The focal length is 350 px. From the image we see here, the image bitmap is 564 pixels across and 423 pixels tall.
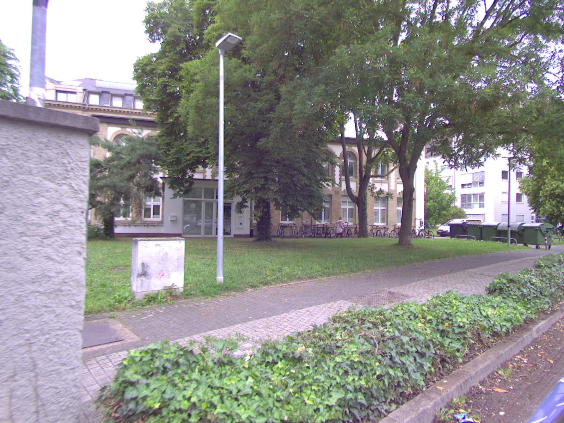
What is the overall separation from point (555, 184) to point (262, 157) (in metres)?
33.7

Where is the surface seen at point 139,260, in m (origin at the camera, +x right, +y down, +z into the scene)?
(-2.30, 0.77, 5.72)

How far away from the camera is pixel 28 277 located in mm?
7076

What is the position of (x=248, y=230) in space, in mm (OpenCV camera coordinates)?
(-2262, 1242, 23882)

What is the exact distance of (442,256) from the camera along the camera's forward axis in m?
12.0

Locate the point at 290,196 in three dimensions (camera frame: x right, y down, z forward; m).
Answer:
(0.33, -0.52, 12.91)

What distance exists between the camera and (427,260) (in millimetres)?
11242

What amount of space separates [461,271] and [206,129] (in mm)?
9224

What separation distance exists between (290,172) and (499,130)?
25.4 ft

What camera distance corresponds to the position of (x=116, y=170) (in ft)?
57.3

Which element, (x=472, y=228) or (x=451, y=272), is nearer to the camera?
(x=451, y=272)

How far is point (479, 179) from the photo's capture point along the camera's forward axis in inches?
2034

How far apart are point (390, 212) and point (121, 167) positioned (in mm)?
20358

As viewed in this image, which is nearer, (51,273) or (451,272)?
(51,273)

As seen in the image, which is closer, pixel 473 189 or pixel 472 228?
pixel 472 228

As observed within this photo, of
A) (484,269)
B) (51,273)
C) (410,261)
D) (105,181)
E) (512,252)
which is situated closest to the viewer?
(51,273)

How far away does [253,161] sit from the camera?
14063mm

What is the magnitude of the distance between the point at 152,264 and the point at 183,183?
43.6 feet

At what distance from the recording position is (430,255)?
1196cm

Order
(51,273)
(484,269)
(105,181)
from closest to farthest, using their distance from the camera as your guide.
(51,273), (484,269), (105,181)

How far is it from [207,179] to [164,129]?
5.16 metres

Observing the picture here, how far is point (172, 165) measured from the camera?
834 inches

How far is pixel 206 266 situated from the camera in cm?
896
